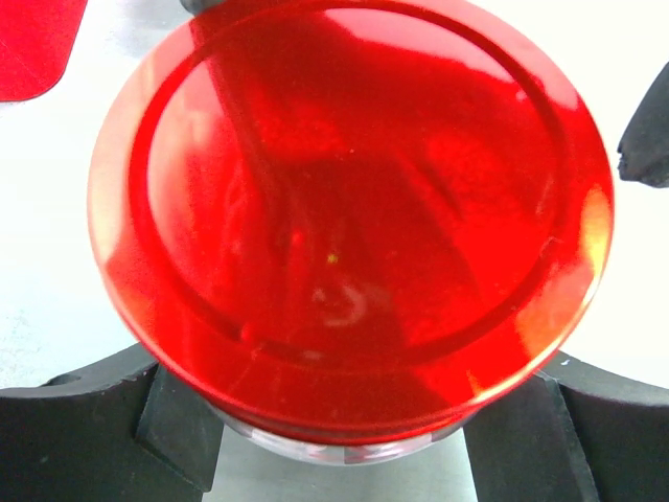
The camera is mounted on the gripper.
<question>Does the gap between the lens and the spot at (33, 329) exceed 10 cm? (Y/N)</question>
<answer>Y</answer>
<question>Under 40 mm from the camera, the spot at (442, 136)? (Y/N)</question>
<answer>N</answer>
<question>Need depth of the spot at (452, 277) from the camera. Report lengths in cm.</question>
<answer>5.0 cm</answer>
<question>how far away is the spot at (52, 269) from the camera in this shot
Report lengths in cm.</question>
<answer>18.4 cm</answer>
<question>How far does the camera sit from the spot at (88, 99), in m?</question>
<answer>0.221 m</answer>
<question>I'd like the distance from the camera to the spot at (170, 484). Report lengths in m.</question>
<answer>0.089 m</answer>
